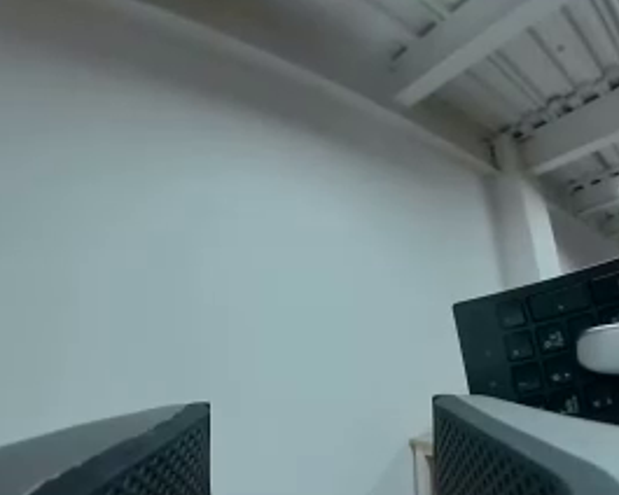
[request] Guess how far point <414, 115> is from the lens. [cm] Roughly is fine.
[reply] 220
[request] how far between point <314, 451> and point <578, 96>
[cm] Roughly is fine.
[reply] 315
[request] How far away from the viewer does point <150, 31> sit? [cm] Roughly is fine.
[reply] 137
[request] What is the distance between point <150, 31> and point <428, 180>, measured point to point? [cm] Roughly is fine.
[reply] 188
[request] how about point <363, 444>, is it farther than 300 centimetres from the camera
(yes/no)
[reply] No
